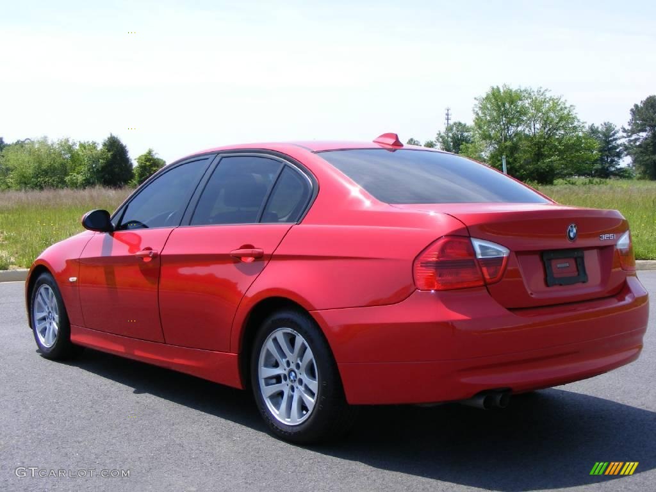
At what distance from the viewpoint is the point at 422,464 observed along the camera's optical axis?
153 inches

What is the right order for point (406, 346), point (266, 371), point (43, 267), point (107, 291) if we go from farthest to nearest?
point (43, 267) > point (107, 291) > point (266, 371) > point (406, 346)

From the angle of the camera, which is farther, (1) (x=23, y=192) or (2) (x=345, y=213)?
(1) (x=23, y=192)

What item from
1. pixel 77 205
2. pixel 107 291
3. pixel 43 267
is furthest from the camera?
pixel 77 205

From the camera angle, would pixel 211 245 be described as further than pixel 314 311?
Yes

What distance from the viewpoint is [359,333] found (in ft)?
12.3

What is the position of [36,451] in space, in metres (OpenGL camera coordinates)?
(-1.51, -1.07, -4.20)

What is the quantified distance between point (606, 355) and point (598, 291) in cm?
32

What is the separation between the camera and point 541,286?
3814 mm

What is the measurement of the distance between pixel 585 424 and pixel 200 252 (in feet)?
7.89

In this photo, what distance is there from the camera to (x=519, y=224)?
148 inches

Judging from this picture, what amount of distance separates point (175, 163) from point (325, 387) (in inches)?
93.9

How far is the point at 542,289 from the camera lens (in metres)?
3.81

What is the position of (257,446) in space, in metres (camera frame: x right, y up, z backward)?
(-0.37, -1.05, -4.24)

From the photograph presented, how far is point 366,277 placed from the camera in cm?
377

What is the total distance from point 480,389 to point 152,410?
2297 mm

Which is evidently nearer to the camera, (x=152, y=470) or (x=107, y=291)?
(x=152, y=470)

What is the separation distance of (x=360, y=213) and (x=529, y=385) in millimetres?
1153

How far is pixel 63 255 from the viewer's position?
6266 mm

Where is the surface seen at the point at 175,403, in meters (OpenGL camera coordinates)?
(-0.99, -1.02, -5.22)

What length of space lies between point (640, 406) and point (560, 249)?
1577 millimetres

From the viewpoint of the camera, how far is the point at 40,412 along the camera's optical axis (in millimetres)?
5000

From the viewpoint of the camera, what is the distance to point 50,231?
699 inches
